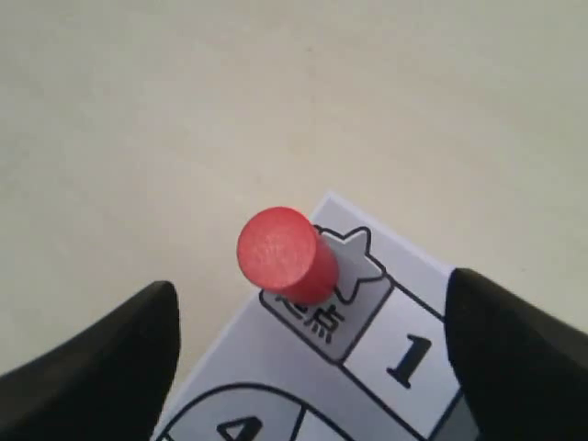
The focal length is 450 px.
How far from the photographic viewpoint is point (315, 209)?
0.24 m

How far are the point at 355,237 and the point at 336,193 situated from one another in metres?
0.03

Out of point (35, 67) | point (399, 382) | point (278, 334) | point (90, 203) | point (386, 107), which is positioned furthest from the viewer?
point (35, 67)

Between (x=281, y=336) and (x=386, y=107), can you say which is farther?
(x=386, y=107)

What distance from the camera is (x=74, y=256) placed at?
0.27m

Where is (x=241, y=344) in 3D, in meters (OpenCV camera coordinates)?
(-0.026, 0.070, 0.226)

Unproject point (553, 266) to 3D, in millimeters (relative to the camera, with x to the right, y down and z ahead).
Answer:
(116, 29, 203)

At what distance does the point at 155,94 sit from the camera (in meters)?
0.29

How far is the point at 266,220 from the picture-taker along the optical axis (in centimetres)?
18.5

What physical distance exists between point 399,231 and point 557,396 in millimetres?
164

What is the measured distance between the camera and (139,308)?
0.10 metres

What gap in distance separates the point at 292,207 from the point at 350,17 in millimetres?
125

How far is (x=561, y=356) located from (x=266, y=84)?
232 millimetres

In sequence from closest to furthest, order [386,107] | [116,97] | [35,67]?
[386,107], [116,97], [35,67]

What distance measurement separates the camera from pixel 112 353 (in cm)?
8.1

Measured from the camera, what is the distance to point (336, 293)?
22.3cm

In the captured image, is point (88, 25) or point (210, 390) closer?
point (210, 390)

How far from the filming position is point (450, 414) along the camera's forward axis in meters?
0.19

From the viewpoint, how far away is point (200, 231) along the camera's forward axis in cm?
25.3

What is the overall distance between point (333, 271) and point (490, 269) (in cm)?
7.1

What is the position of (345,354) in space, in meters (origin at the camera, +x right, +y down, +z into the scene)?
(0.024, 0.071, 0.212)

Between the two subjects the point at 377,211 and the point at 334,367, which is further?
the point at 377,211

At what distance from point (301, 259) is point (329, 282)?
4.0 cm
